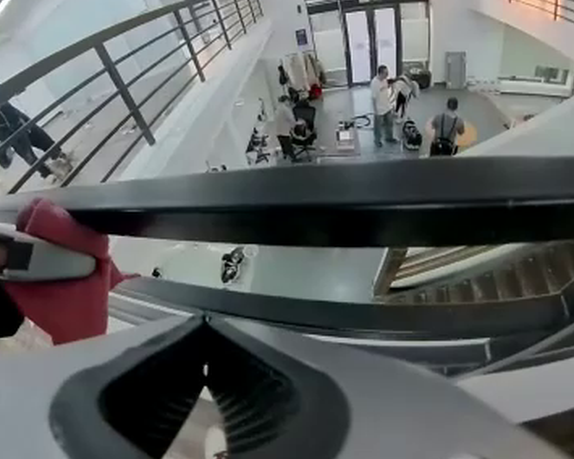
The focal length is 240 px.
Q: Work out how far pixel (173, 159) is from the camera's viewpoint. [feet] Tell me briefly.
A: Roughly 4.8 feet.
Q: Give me the depth of pixel (125, 2). [feet] Tell me briefly.
A: 8.4 feet.
Q: Check if pixel (384, 15) is closer to camera than pixel (348, 285). (yes/no)
A: no
Q: Depth reading at pixel (364, 275) in feet? Tell me briefly.
A: I'd estimate 12.6 feet.
Q: Find the distance between pixel (291, 138) and the camera. [feet] Tell me briefly.
A: Estimated at 15.7 feet.
Q: how far away is pixel (333, 23) from the camera in this shot
[feet] Tell me briefly.
A: Approximately 18.6 feet.
Q: Could you work out the distance between pixel (348, 285) and pixel (173, 159) in feet? Tell me briefly.
A: approx 10.3 feet
